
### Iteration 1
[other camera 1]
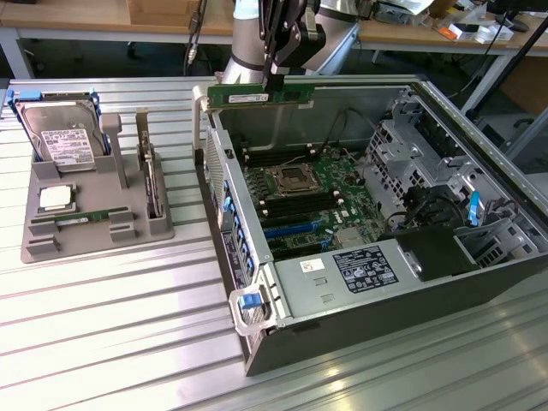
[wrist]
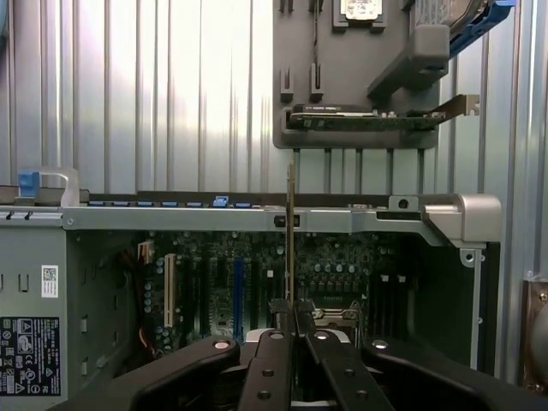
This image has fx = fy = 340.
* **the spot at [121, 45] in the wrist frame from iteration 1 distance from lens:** 42.0 cm
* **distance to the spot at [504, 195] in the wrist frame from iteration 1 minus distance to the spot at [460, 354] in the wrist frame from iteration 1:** 14.7 cm

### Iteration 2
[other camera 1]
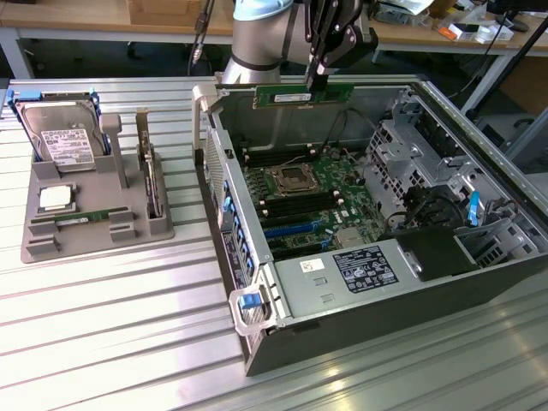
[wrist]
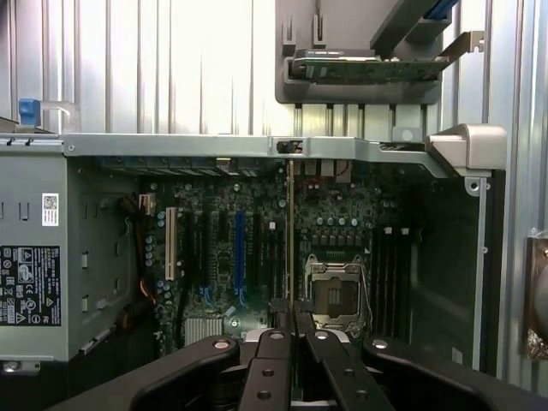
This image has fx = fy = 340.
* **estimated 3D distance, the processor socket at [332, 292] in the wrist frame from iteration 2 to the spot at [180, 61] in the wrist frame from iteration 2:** 34.2 cm
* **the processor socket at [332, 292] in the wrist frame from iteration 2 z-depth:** 40.8 cm
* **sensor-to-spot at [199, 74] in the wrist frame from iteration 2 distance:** 42.0 cm
